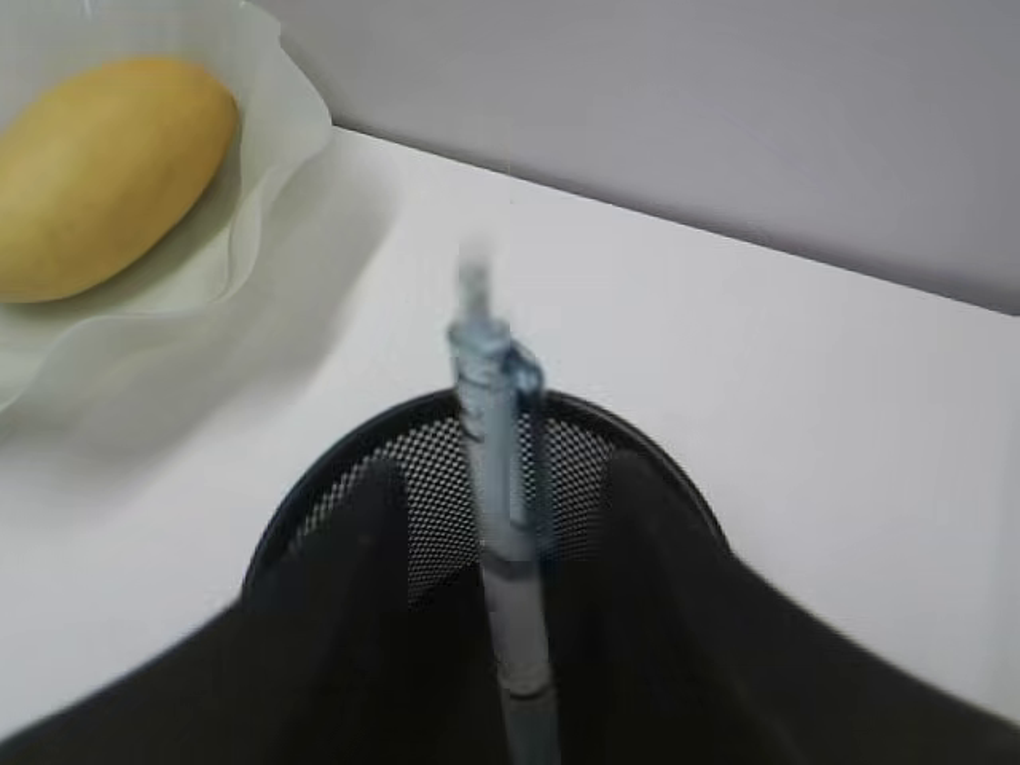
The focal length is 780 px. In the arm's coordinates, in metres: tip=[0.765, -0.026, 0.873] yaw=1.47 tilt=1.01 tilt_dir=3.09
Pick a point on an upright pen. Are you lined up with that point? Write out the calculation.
Upright pen: pixel (510, 542)
Where the gripper would land, going straight down: (509, 539)
Gap right in the picture ≈ 0.000 m
Gap up in the picture ≈ 0.000 m
Picture right, in the arm's axes = (cos(yaw), sin(yaw)) = (cos(1.47), sin(1.47)) = (0.101, 0.995)
Picture up, in the arm's axes = (-sin(yaw), cos(yaw)) = (-0.995, 0.101)
Move = gap right × picture right + gap up × picture up = 0.000 × (0.101, 0.995) + 0.000 × (-0.995, 0.101) = (0.000, 0.000) m
New position = tip + move = (0.765, -0.026) + (0.000, 0.000) = (0.765, -0.026) m
Distance to move = √(0.000² + 0.000²) = 0.000 m
Lined up (within 0.02 m)? 0.000 < 0.02, so yes
